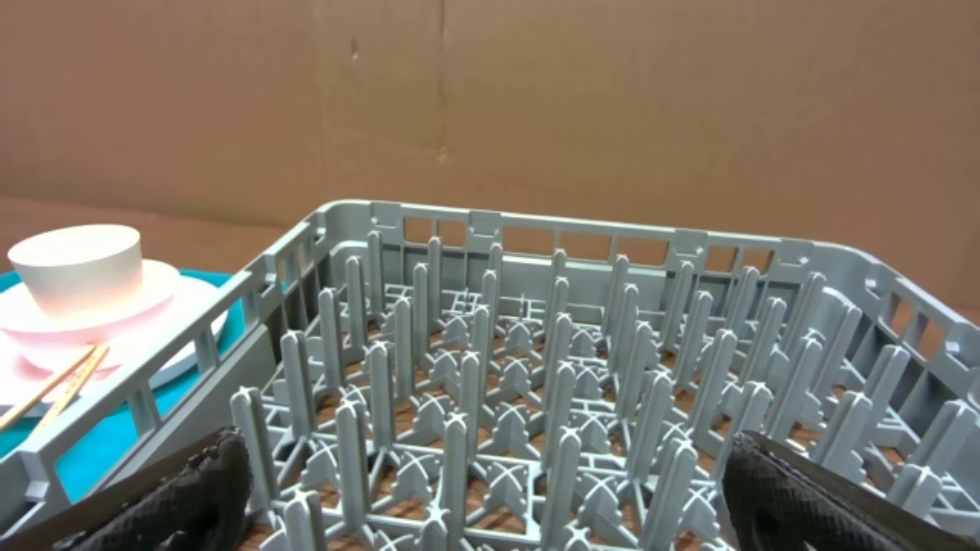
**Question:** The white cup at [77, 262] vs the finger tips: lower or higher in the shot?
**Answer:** Higher

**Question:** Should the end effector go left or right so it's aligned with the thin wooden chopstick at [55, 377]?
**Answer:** Left

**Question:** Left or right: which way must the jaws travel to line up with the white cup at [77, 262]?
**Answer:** Left

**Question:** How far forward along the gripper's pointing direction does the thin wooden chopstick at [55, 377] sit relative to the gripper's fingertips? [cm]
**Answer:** Around 19.1cm

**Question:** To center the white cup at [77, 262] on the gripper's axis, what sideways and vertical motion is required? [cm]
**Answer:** Left 28.5cm; down 6.4cm

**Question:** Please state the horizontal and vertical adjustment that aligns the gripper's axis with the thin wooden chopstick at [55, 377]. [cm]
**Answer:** Left 28.3cm; down 12.5cm

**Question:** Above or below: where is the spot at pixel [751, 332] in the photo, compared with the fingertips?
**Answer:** Above

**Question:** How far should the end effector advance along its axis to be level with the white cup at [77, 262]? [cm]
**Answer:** Around 24.0cm

